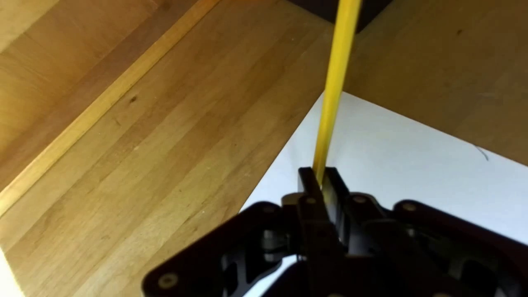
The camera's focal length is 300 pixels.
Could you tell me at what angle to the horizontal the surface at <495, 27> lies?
0°.
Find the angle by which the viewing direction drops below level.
61°.
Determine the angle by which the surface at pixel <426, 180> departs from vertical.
90°.
